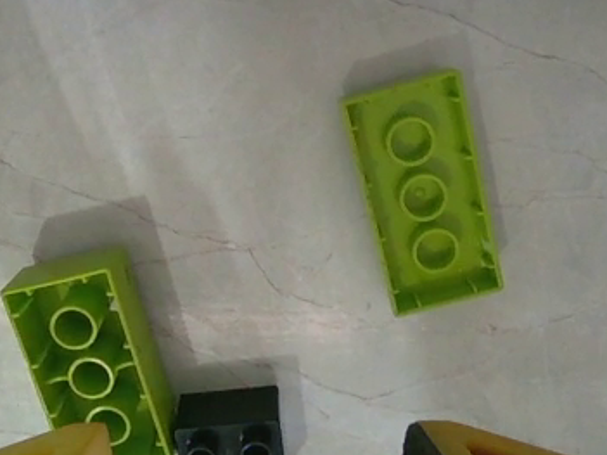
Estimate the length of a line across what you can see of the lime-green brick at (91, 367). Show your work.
Physical size ≈ 3.6 cm
Opposite edges: (36, 385), (157, 347)
Size in pixels = √((157 - 36)² + (385 - 347)²) = 127 px
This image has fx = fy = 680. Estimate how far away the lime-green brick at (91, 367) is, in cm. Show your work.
Distance = focal length · physical size / size in pixels = 680 · 3.6 / 127 = 19.3 cm
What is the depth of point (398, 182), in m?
0.19
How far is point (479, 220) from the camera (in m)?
0.19
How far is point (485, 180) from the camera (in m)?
0.20
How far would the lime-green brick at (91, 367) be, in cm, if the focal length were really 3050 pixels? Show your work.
Distance = focal length · physical size / size in pixels = 3050 · 3.6 / 127 = 86.5 cm
